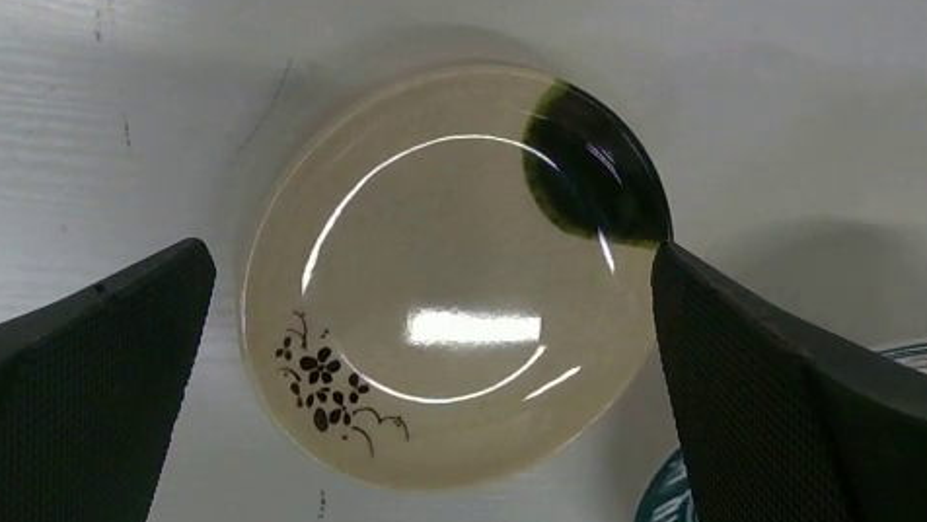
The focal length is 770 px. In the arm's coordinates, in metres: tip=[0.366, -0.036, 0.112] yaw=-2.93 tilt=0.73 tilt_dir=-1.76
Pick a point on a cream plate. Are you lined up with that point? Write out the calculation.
Cream plate: at (446, 318)
Going straight down, the gripper lands at: (335, 154)
Offset right in the image ≈ 0.037 m
Offset up in the image ≈ -0.060 m
Image right, in the arm's axes = (cos(yaw), sin(yaw)) = (cos(-2.93), sin(-2.93)) = (-0.978, -0.210)
Image up, in the arm's axes = (-sin(yaw), cos(yaw)) = (0.210, -0.978)
Move = offset right · image right + offset up · image up = 0.037 · (-0.978, -0.210) + (-0.060) · (0.210, -0.978) = (-0.049, 0.051) m
New position = tip + move = (0.366, -0.036) + (-0.049, 0.051) = (0.317, 0.015) m
Distance to move = √((-0.049)² + 0.051²) = 0.071 m
Lined up (within 0.02 m)? 0.071 ≥ 0.02, so no
